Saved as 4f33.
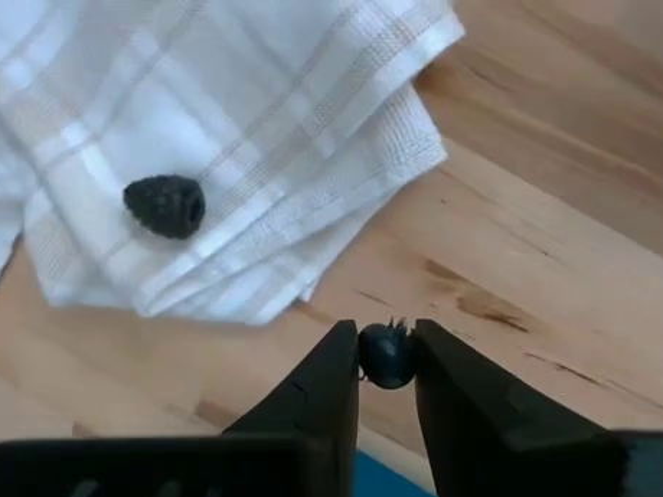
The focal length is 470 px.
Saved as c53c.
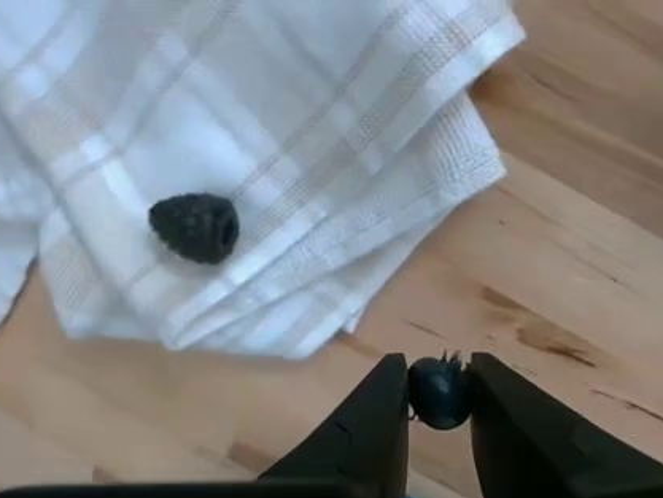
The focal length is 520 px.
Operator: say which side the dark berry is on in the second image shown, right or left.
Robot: Left
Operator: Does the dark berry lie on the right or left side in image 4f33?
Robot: Left
